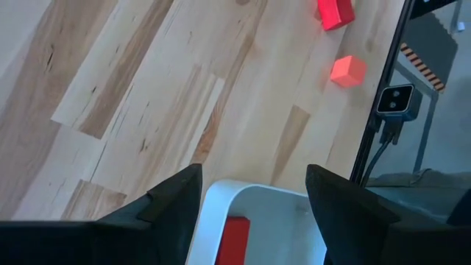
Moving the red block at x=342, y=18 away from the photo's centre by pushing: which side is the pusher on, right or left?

Left.

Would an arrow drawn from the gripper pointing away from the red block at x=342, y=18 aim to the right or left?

Left.

